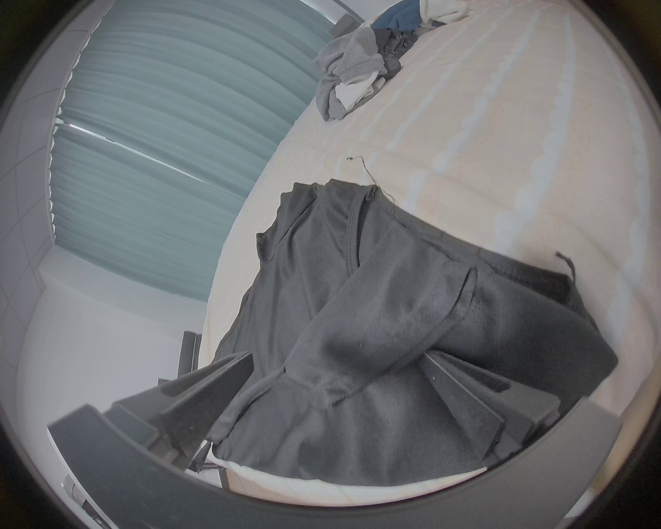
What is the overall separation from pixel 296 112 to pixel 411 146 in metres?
1.545

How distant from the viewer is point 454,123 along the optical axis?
0.118 m

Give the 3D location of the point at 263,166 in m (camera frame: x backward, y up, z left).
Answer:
(-1.388, 0.857, 0.581)

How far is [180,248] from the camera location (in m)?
1.607

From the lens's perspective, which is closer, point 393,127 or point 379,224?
point 379,224

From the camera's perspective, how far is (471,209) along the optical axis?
0.309 feet

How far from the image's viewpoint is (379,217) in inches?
5.93

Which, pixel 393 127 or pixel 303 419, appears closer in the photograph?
pixel 303 419

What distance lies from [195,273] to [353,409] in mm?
2446

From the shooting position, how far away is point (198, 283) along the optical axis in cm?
198.6

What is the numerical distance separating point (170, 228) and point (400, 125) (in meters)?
2.143

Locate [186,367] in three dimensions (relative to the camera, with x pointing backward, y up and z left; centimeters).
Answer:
(-146.8, -114.7, 159.3)

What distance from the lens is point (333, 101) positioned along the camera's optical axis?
0.316m

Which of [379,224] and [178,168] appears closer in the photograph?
[379,224]

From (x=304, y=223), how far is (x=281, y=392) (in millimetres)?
222

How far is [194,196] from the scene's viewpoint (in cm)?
133.7

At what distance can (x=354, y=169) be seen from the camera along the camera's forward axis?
0.681ft

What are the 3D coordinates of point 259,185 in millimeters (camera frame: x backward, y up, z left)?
(-900, 440, 393)

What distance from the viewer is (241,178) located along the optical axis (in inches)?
54.81

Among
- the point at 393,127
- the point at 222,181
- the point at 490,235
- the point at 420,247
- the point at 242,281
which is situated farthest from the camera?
the point at 222,181

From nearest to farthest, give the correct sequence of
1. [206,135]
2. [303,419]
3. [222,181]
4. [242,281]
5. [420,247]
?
[420,247]
[303,419]
[242,281]
[206,135]
[222,181]

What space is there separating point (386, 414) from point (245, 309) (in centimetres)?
32.1

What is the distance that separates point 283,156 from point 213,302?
0.747m
